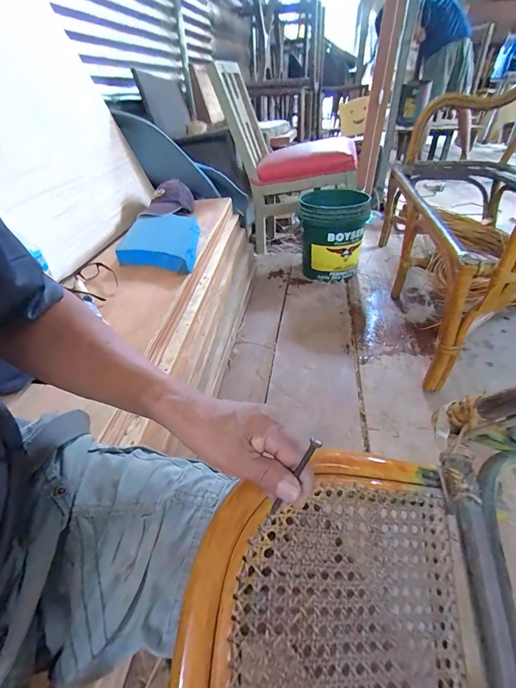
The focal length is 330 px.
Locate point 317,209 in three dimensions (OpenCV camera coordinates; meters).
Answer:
(0.237, -0.539, 1.339)

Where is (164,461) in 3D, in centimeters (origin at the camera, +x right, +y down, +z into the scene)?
(-10.3, 12.9, 36.7)

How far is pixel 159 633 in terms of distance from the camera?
11.88 inches

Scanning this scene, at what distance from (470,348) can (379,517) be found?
949 mm

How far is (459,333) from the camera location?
0.812 metres

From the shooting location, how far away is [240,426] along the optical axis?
27.0 centimetres

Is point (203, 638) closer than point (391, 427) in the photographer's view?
Yes

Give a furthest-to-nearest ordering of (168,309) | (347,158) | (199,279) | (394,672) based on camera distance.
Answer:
1. (347,158)
2. (199,279)
3. (168,309)
4. (394,672)

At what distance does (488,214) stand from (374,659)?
6.027 ft

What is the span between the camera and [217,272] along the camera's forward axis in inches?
43.41

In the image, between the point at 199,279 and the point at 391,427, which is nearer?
the point at 391,427

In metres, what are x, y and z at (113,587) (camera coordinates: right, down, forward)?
(-0.125, 0.211, 0.289)

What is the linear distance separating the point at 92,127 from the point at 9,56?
0.300 m

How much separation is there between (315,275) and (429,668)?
4.455ft

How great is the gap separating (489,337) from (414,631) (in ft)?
3.499

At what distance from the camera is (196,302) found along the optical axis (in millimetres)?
937

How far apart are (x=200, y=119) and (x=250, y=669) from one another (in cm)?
259.3

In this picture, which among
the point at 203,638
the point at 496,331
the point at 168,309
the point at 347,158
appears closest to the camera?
the point at 203,638

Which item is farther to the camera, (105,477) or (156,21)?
(156,21)

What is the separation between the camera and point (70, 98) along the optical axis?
3.958 feet

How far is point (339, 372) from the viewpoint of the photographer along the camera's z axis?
3.480 feet

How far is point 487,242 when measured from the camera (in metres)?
1.088

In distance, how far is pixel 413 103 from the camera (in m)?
1.921
